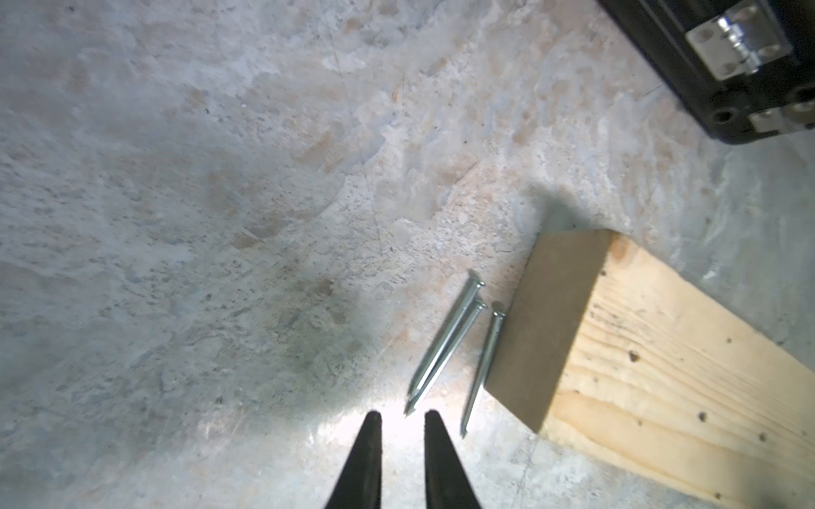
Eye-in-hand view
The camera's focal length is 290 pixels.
Q: how far are the fingertips from the wood block at (632, 372)? (Unit: mm) Return JSON.
Answer:
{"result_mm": 94}
